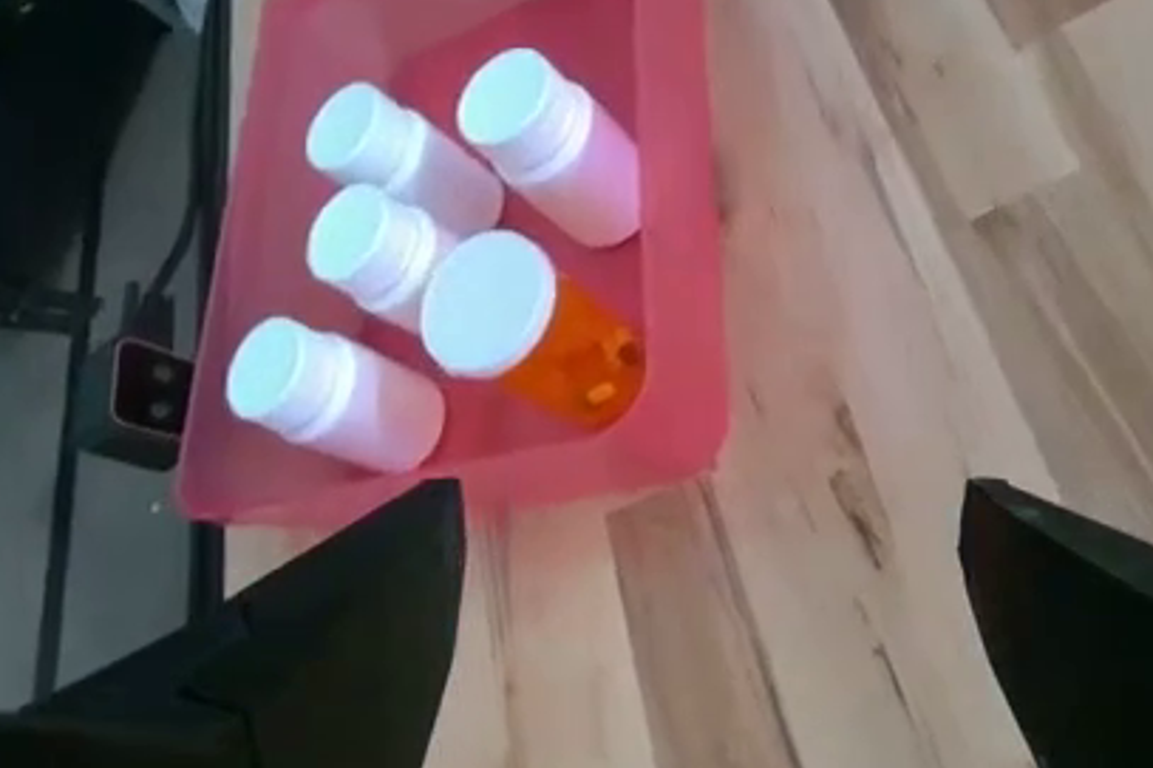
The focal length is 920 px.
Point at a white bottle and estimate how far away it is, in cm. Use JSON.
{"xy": [539, 126], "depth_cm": 28.6}
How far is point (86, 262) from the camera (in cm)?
238.1
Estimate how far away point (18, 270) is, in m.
2.292
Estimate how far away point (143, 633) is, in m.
1.733
